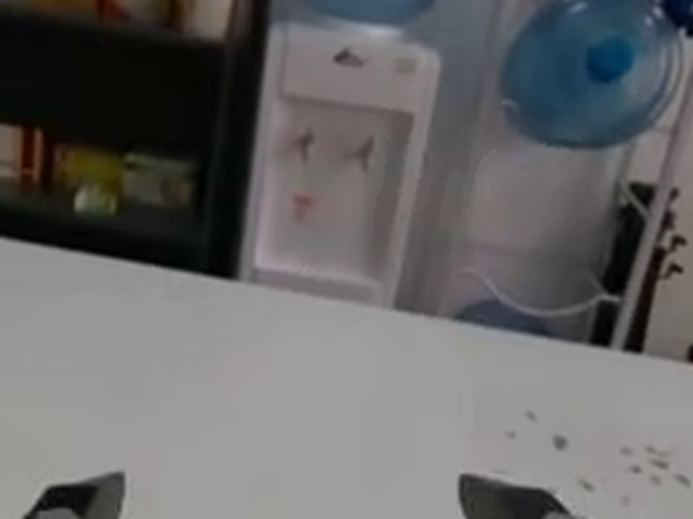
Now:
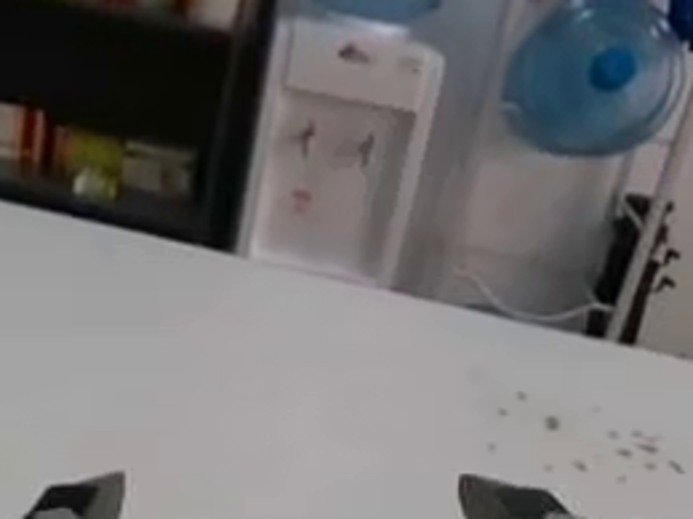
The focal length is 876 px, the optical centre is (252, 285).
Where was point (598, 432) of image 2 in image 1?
[609, 450]
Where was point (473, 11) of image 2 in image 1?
[466, 7]
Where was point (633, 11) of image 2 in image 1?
[626, 1]
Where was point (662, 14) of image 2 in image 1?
[656, 2]
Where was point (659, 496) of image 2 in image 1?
[668, 509]
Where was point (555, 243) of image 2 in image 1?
[561, 235]
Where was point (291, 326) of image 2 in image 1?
[295, 354]
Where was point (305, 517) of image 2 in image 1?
out of view
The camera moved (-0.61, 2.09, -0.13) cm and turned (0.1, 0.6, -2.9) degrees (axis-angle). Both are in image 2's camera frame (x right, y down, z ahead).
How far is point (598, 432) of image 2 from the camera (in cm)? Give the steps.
In image 1: (609, 450)
Lens distortion: small
Corrected for the turn = (609, 450) rotated by (-0.1, -0.6, 2.9) degrees = (590, 468)
Parallax in y = 468 − 432 = 36 px
Pixels from centre = 468 − 285 = 183 px
Depth = (focal length × move down − pixels from centre × move ahead) ÷ parallax = (876 × 2.09 − 183 × (-0.13)) ÷ 36 = (1830.84 − (-23.79)) ÷ 36 = 1854.63 ÷ 36 = 51.5 cm
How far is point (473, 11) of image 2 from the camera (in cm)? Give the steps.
In image 1: (466, 7)
Lens distortion: small
Corrected for the turn = (466, 7) rotated by (-0.1, -0.6, 2.9) degrees = (470, 20)
Parallax in y = 20 − 11 = 9 px, too small to triangulate
Estimated depth ≈ 177.9 cm
